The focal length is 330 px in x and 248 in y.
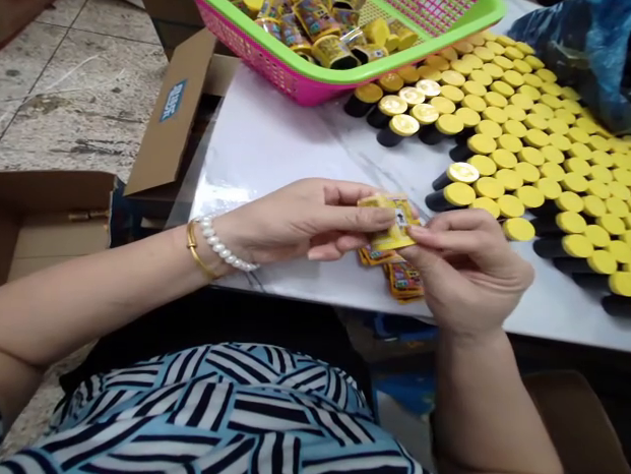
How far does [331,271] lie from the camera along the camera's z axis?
32.6 centimetres

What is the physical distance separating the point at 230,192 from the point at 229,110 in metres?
0.12

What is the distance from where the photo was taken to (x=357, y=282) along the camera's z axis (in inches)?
12.92

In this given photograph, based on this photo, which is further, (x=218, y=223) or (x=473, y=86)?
(x=473, y=86)

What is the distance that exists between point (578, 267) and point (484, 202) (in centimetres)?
18.2

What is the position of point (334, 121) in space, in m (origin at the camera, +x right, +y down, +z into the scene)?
(0.022, -0.178, 0.361)

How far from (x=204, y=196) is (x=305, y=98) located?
175mm

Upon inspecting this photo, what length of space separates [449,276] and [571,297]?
265 mm

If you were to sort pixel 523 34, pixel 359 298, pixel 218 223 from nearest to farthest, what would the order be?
pixel 218 223 < pixel 359 298 < pixel 523 34

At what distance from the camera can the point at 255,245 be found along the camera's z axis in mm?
229

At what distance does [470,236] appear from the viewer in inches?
8.57

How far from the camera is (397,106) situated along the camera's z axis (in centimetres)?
33.7

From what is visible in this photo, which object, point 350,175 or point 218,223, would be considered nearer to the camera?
point 218,223

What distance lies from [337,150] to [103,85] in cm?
112.7

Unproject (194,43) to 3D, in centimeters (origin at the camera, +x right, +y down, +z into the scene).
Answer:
(-26.5, -55.5, 62.4)

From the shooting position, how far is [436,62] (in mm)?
371

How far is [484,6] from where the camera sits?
354mm

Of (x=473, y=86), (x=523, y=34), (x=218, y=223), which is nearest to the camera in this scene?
(x=218, y=223)

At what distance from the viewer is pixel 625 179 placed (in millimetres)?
412

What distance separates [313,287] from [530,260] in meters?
0.27

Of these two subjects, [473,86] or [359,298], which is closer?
[359,298]

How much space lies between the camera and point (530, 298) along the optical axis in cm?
39.2

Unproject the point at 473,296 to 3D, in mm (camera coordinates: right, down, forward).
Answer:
(106, 52, 239)
